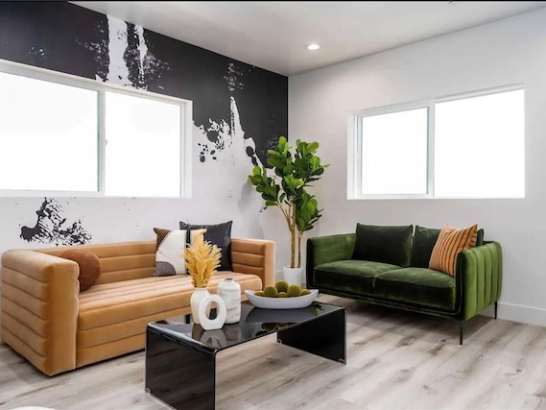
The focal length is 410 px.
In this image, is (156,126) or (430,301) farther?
(156,126)

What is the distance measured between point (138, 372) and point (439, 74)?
11.1 feet

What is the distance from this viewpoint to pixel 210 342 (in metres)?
1.81

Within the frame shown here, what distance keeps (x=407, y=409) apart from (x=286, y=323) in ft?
2.21

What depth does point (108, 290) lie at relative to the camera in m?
2.68

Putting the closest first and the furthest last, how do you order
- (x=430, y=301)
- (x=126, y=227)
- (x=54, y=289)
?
1. (x=54, y=289)
2. (x=430, y=301)
3. (x=126, y=227)

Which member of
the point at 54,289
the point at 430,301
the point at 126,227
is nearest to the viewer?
the point at 54,289

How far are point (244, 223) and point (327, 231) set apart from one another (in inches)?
37.0

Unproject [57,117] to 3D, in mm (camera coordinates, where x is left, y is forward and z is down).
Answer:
(1658, 3086, -670)

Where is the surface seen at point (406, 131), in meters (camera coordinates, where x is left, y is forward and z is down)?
(-1.21, 3.70, -0.67)

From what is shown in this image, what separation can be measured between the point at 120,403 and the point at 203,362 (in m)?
0.51

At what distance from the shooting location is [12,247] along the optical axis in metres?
2.75

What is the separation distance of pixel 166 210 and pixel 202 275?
1.76 m

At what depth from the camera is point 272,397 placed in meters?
1.97

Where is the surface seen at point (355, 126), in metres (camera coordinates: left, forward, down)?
(-0.89, 4.40, -0.85)

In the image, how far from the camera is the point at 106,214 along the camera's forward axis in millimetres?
3247

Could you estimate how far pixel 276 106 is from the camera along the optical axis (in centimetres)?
477

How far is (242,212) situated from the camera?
14.4 ft

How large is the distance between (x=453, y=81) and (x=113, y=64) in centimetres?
289

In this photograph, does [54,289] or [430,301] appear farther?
[430,301]

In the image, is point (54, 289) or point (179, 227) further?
point (179, 227)

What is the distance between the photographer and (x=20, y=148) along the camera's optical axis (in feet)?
9.49

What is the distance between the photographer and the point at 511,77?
325cm
